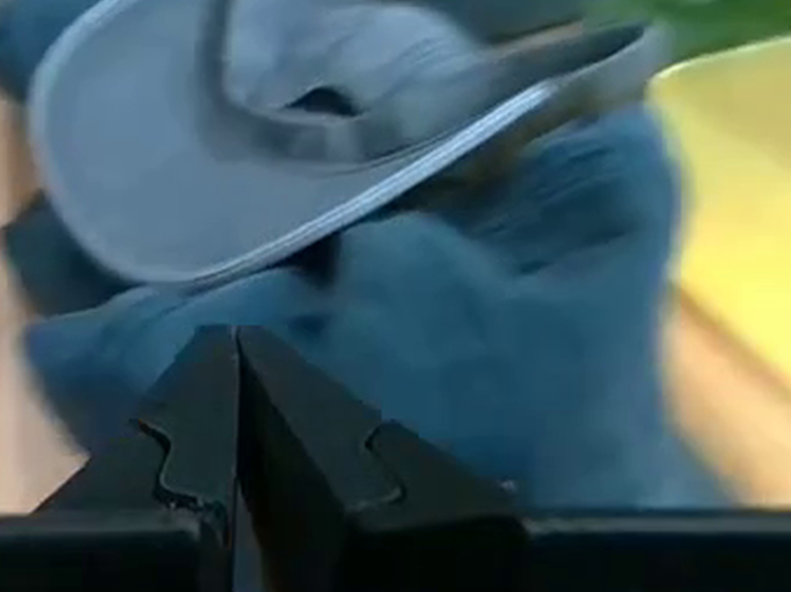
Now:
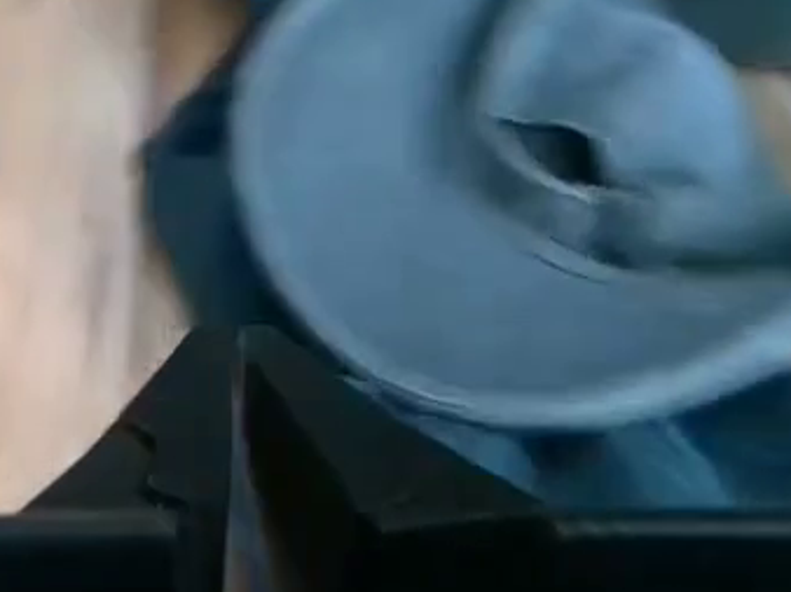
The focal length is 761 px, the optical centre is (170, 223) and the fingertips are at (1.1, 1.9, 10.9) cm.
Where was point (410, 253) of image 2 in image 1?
[200, 199]
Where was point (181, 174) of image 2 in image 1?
[27, 228]
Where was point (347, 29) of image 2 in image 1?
[102, 68]
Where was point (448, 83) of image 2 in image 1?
[201, 82]
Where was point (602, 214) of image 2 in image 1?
[360, 131]
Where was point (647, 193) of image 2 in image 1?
[389, 104]
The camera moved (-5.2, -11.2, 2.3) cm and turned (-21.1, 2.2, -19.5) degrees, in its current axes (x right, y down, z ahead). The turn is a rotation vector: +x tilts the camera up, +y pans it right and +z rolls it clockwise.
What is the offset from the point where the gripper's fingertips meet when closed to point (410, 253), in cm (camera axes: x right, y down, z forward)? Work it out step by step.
In image 1: (200, 199)
Lens distortion: small
With the camera's turn undone = (200, 199) rotated by (21.1, -2.2, 19.5) degrees = (229, -85)
Disparity in y = -85 - 253 = -338 px
Pixels from centre = -85 - 223 = -308 px
Depth = (focal length * move down - pixels from centre * move ahead) / disparity = (761 * (-11.2) - (-308) * 2.3) / (-338) = (-8523.2 - (-708.4)) / (-338) = -7814.8 / (-338) = 23.1 cm
Right of the camera = (x - centre x) * depth / focal length = (410 - 170) * 23.1 / 761 = 7.3 cm
Down from the camera = (y - centre y) * depth / focal length = (253 - 223) * 23.1 / 761 = 0.9 cm
Offset = (right, down, depth) - fingertips = (7.3, 0.9, 23.1) - (1.1, 1.9, 10.9) = (6.2, -1.0, 12.2) cm
Would the fingertips close on that exact spot? no
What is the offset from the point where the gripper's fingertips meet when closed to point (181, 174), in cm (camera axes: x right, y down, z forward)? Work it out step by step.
In image 1: (27, 228)
Lens distortion: small
With the camera's turn undone = (27, 228) rotated by (21.1, -2.2, 19.5) degrees = (42, -120)
Disparity in y = -120 - 174 = -294 px
Pixels from centre = -120 - 223 = -343 px
Depth = (focal length * move down - pixels from centre * move ahead) / disparity = (761 * (-11.2) - (-343) * 2.3) / (-294) = (-8523.2 - (-788.9)) / (-294) = -7734.3 / (-294) = 26.3 cm
Right of the camera = (x - centre x) * depth / focal length = (181 - 170) * 26.3 / 761 = 0.4 cm
Down from the camera = (y - centre y) * depth / focal length = (174 - 223) * 26.3 / 761 = -1.7 cm
Offset = (right, down, depth) - fingertips = (0.4, -1.7, 26.3) - (1.1, 1.9, 10.9) = (-0.7, -3.6, 15.4) cm
Would the fingertips close on that exact spot? no
